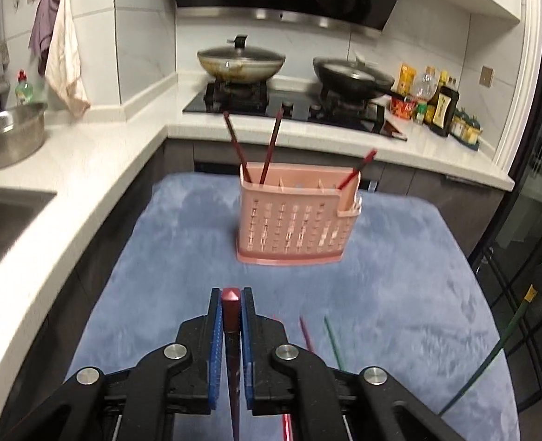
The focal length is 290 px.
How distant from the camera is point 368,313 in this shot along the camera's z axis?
0.41 metres

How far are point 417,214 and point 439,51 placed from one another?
1.07m

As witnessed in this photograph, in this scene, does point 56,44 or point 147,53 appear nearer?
point 56,44

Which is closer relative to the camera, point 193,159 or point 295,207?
point 295,207

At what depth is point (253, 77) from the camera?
2.912 ft

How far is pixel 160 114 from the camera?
2.673 feet

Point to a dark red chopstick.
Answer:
[233,385]

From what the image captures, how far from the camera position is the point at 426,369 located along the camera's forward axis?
341mm

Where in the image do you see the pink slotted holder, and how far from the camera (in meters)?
(296, 217), 0.412 meters

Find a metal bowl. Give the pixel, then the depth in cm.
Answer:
(8,141), 46.2 cm

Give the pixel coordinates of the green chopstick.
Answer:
(510,329)

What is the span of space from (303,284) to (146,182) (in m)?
0.48

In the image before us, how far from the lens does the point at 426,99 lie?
44.39 inches

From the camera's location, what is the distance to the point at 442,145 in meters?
0.97

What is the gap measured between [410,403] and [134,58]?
99.6cm

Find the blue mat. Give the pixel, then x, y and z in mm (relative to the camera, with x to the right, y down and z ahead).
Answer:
[161, 269], at (-173, 78, 428)

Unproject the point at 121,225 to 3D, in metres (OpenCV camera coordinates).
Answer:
(-0.326, 0.012, 0.564)

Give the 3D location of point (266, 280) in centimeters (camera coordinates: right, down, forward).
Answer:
(-0.7, 9.3, 44.3)

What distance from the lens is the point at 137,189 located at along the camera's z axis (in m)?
0.63

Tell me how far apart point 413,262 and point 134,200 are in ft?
2.06

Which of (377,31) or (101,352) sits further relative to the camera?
(377,31)

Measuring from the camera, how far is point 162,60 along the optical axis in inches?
38.93
